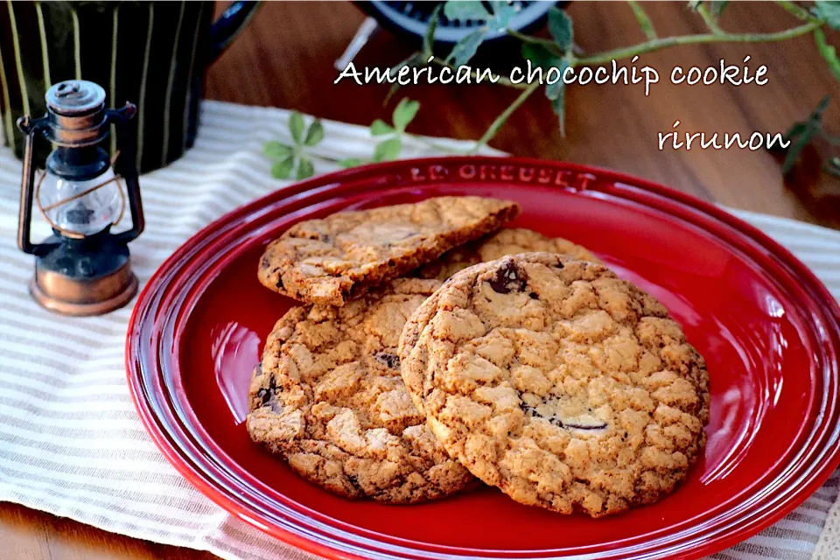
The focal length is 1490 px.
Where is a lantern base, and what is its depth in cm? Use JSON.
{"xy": [83, 291], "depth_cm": 52.4}
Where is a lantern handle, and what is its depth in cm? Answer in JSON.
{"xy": [28, 185], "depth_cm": 50.4}
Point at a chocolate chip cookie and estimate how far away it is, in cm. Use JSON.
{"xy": [557, 384], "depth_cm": 45.6}
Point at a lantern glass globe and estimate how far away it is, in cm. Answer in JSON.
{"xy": [83, 206], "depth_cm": 52.0}
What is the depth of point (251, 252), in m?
0.52
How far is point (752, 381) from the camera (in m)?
0.49
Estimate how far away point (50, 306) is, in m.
0.53
